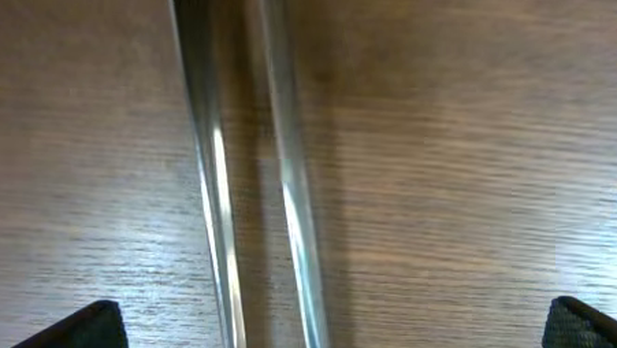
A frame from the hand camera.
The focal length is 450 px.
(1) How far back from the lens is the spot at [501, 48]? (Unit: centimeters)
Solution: The depth is 10.6 cm.
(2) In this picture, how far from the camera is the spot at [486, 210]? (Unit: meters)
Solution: The spot at [486, 210] sits about 0.125 m away.
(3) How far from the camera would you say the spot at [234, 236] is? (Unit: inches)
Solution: About 5.5 in.
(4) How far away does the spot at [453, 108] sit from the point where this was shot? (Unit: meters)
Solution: Close to 0.114 m.
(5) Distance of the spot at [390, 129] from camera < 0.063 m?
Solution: No
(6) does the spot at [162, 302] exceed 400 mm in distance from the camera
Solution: No
